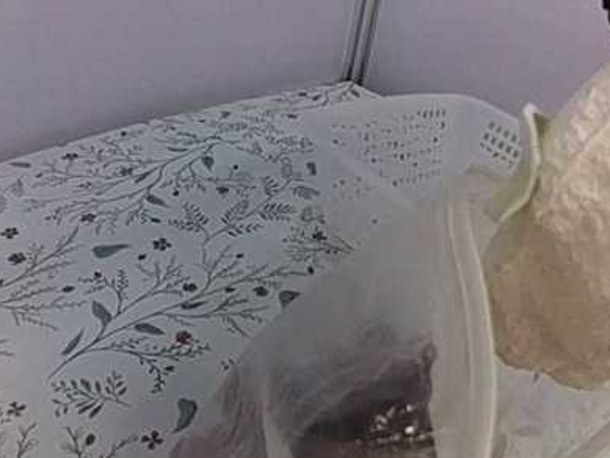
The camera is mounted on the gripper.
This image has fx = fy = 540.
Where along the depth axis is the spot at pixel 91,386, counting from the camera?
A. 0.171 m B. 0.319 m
B
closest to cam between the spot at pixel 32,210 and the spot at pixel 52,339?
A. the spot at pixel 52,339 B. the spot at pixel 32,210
A
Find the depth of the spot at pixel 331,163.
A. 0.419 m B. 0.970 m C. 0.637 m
A
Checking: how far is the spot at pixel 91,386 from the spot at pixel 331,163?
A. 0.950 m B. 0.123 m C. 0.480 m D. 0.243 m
D
